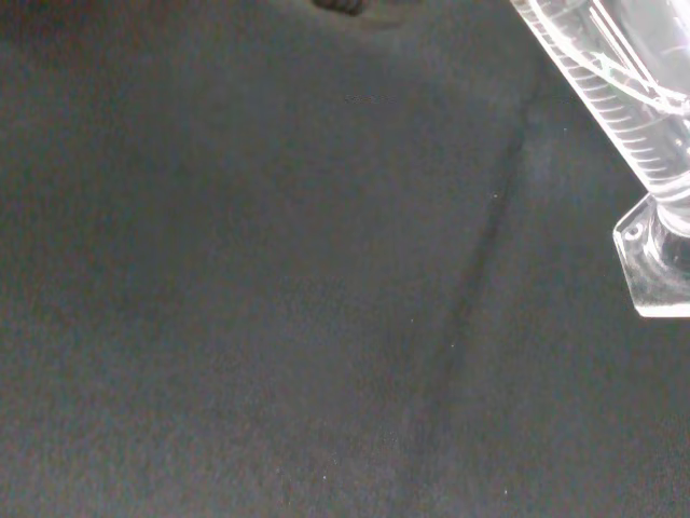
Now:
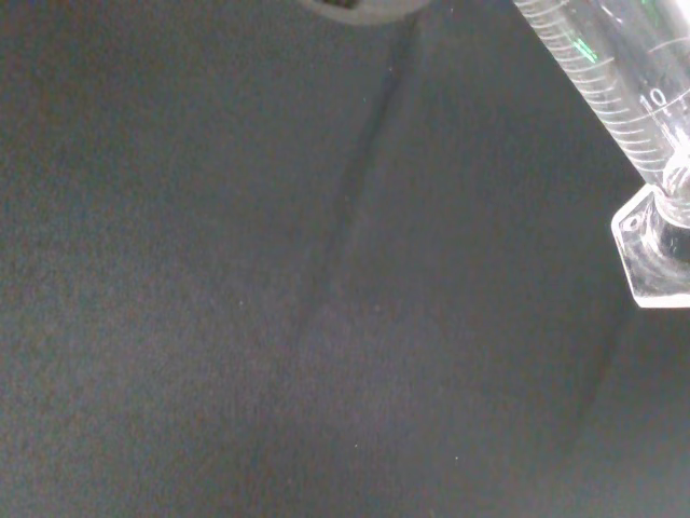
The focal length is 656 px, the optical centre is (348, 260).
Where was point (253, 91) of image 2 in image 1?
[335, 224]
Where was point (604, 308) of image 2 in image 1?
out of view
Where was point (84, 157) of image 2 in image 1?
[147, 300]
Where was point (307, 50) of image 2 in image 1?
[395, 179]
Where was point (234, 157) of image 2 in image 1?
[313, 297]
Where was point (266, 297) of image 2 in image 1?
[356, 470]
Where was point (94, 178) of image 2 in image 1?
[156, 323]
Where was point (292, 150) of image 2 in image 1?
[382, 289]
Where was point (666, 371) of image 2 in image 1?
out of view
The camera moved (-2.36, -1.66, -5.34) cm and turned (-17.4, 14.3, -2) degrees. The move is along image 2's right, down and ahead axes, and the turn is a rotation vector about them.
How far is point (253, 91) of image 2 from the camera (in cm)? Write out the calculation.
In image 1: (335, 224)
Lens distortion: small
Corrected for the turn = (335, 224) rotated by (17.4, -14.3, 2) degrees = (164, 4)
Disparity in x = 164 − 253 = -89 px
Pixels from centre = 164 − 348 = -184 px
Depth = (focal length × move right − pixels from centre × move ahead) ÷ disparity = (656 × (-2.36) − (-184) × (-5.34)) ÷ (-89) = (-1548.16 − 982.56) ÷ (-89) = -2530.72 ÷ (-89) = 28.4 cm
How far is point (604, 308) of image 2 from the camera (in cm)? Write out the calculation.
In image 1: out of view, so can't triangulate
Estimated depth ≈ 42.2 cm
